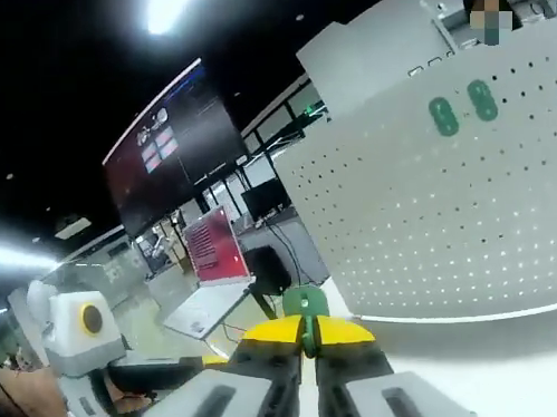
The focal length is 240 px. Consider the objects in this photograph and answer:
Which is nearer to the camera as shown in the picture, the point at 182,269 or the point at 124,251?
the point at 182,269

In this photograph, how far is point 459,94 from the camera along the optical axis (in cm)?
17.3

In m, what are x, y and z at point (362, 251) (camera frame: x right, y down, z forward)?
(0.136, 0.071, 0.366)

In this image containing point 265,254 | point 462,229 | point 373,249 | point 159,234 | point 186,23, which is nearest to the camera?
point 462,229

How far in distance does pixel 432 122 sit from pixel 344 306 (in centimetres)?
46.2

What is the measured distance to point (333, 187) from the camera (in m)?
0.355

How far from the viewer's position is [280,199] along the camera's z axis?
10.547 feet

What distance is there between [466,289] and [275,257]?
8.177 feet

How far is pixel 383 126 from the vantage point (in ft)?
0.842

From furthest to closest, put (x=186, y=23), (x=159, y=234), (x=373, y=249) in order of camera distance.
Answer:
(x=159, y=234) → (x=186, y=23) → (x=373, y=249)

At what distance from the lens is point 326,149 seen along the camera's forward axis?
333mm

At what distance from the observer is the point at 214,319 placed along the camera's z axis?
0.570 metres

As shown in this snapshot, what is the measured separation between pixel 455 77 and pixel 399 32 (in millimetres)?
2745

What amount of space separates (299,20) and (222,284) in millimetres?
2773

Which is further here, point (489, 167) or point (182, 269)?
point (182, 269)

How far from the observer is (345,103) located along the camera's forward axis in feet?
8.455

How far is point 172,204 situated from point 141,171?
0.584 ft

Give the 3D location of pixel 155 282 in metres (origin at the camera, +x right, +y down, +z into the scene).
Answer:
(-2.231, 1.314, 3.686)

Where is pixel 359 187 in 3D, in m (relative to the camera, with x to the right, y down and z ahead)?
(0.115, -0.029, 0.320)

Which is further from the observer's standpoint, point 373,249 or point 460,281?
point 373,249

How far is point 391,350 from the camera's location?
0.316 m

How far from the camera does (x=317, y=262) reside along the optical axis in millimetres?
2535

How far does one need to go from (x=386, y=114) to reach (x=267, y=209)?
2858 mm
